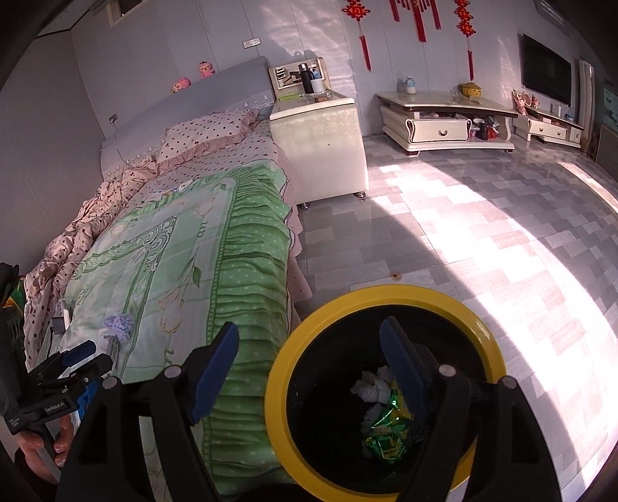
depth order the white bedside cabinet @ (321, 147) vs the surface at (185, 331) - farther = the white bedside cabinet @ (321, 147)
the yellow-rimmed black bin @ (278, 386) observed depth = 24.1 centimetres
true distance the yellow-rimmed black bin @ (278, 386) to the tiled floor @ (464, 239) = 112.5 centimetres
